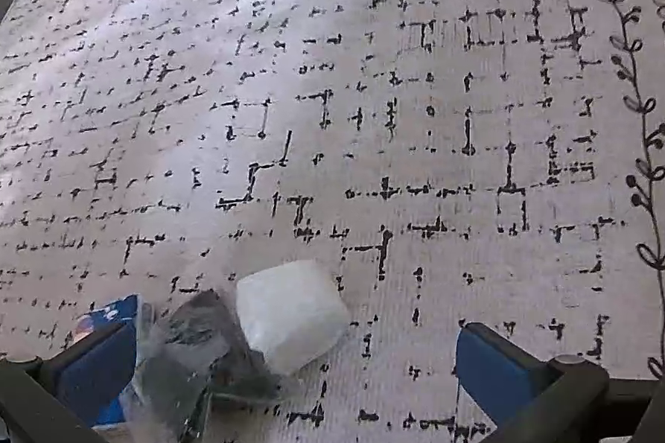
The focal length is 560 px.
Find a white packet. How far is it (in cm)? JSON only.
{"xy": [290, 313], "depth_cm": 22.0}
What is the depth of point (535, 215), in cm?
22.4
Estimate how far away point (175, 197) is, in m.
0.321
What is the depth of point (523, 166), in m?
0.236
